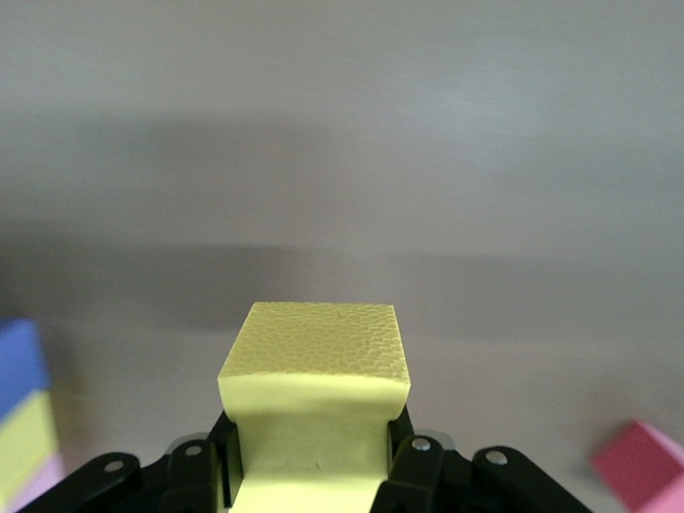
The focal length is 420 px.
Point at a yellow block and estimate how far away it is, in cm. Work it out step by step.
Location: (314, 384)
Opposite edges: (224, 407), (402, 407)
Apparent size = 402 - 224 = 178 px
Physical size ≈ 5.5 cm
Distance = focal length * physical size / apparent size = 420 * 5.5 / 178 = 13.0 cm
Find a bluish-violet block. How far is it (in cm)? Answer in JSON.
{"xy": [25, 374], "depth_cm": 30.1}
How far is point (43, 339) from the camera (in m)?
0.321
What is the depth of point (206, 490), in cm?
9.0
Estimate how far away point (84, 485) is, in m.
0.097
